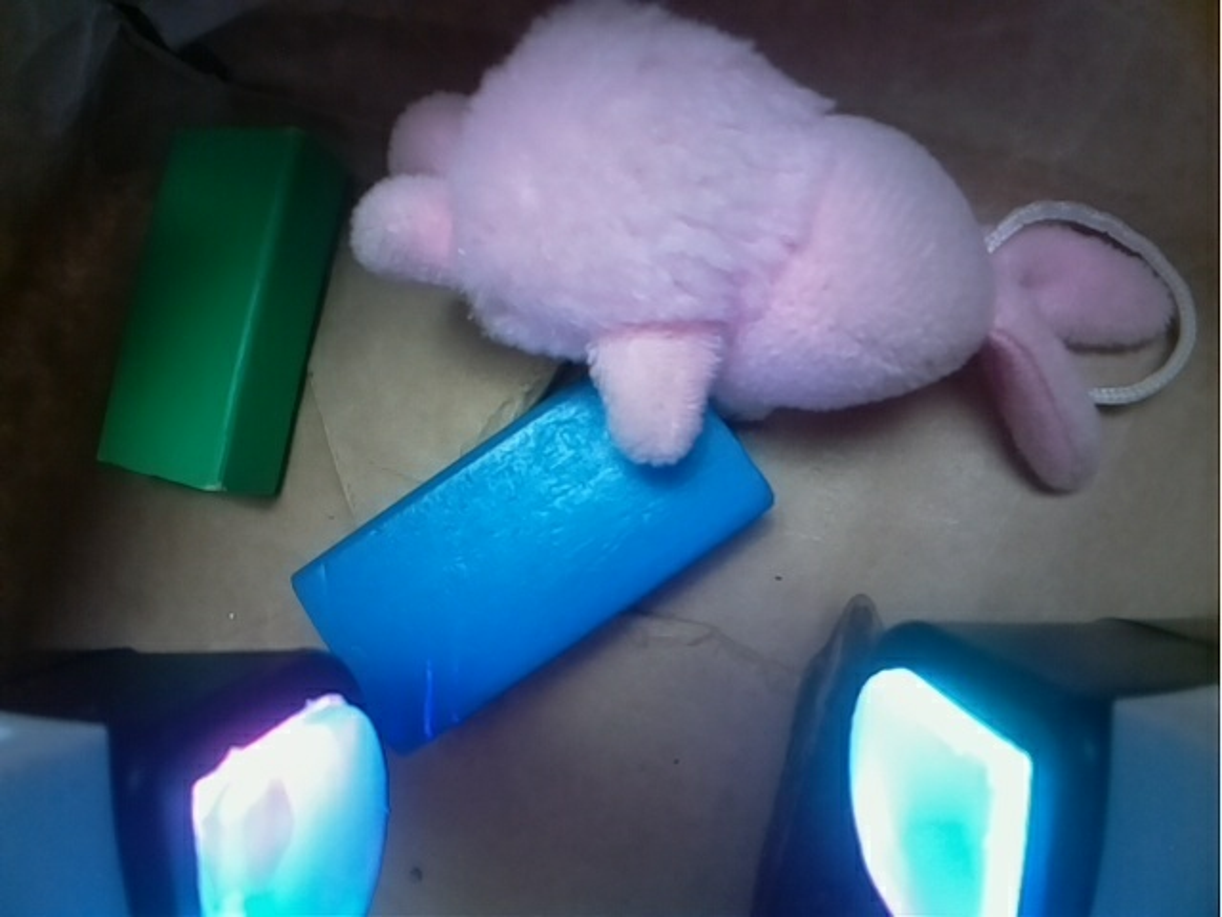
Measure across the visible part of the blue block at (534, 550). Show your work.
True size: about 2.9 cm
Endpoints: (468, 453), (591, 633)
Apparent size = sqrt((591 - 468)^2 + (633 - 453)^2) = 218 px
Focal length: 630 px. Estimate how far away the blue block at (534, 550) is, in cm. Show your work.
Distance from the camera = focal length * true size / apparent size = 630 * 2.9 / 218 = 8.4 cm
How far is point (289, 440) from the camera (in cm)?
11.3
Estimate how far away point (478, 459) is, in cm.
8.6
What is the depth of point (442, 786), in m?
0.102
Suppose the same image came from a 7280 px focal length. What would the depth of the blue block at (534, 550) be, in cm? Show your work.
Distance from the camera = focal length * true size / apparent size = 7280 * 2.9 / 218 = 96.8 cm
